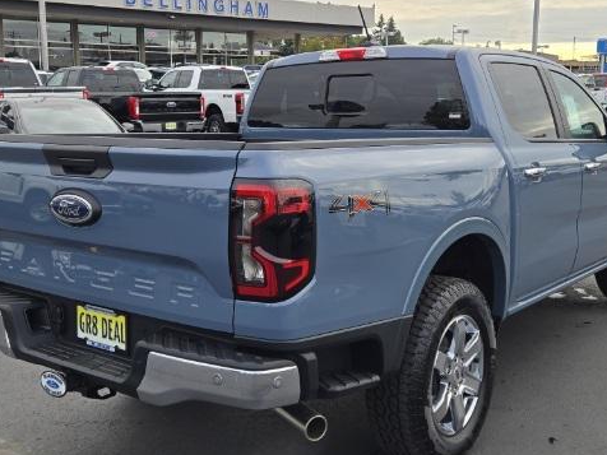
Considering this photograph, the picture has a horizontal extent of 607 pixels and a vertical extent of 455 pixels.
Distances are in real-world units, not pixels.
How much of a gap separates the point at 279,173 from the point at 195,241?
0.41 m

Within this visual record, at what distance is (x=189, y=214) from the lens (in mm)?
2720

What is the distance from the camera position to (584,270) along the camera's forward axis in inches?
190

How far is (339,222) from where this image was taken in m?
2.72

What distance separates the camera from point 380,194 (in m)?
2.90

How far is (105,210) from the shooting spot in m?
2.96

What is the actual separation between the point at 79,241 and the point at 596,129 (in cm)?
354

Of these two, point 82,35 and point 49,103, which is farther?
point 82,35

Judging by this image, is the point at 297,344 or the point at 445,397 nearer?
the point at 297,344

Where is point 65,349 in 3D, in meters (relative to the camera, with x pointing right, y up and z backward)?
(-1.03, -0.53, -3.28)

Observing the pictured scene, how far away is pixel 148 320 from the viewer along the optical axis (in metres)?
2.94

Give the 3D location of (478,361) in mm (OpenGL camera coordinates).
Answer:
(846, -645, -3600)

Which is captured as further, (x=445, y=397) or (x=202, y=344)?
(x=445, y=397)

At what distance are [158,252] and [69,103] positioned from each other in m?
9.90

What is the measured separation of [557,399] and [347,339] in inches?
77.2

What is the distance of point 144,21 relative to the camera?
41.7m

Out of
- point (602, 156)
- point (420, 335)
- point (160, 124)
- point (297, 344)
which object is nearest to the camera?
point (297, 344)

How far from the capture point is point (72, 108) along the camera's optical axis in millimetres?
11894

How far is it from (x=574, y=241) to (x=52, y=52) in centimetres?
3974

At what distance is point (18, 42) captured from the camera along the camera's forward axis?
3842 centimetres

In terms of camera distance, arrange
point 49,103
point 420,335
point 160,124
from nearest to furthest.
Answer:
point 420,335, point 49,103, point 160,124

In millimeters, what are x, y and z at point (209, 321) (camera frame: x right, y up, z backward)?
(-341, -343, -2738)

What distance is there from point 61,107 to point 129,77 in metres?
5.77
